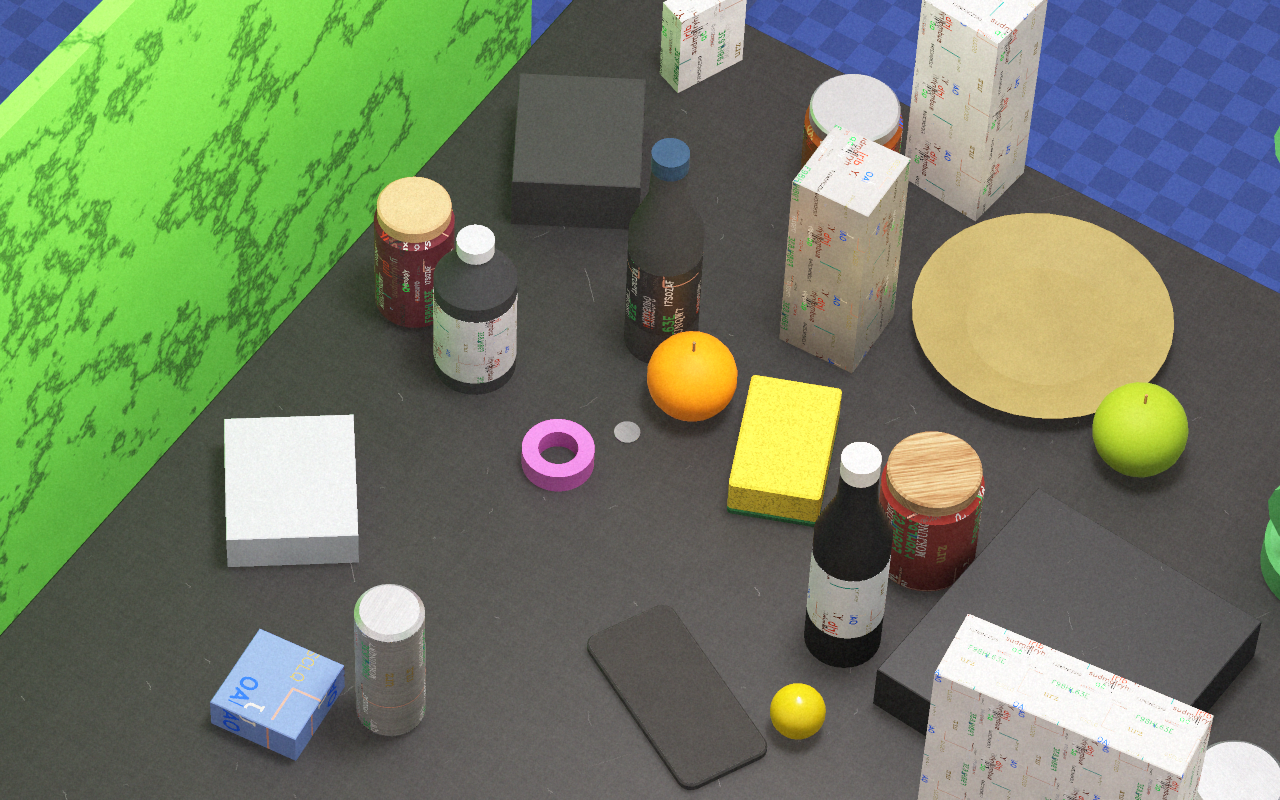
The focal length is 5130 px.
Prompt: Determine the distance from the jar at (410, 248) to the point at (1055, 288).
Response: Approx. 0.54 m.

Prompt: camera to the jar at (410, 248) distance pls
Response: Approx. 4.07 m.

Prompt: Tell me the distance between the camera and the point at (549, 103).
Response: Approx. 4.24 m.

Prompt: How far back from the lens is the box at (700, 39)?
Response: Approx. 4.28 m.

Prompt: Say how far the point at (867, 414) is from the box at (700, 39).
Response: Approx. 0.38 m.

Prompt: Find the depth of the point at (309, 656).
Response: Approx. 3.92 m.

Prompt: In three-dimensional space, how far apart are the point at (1039, 247) and the point at (74, 748)?
Response: Approx. 0.91 m.

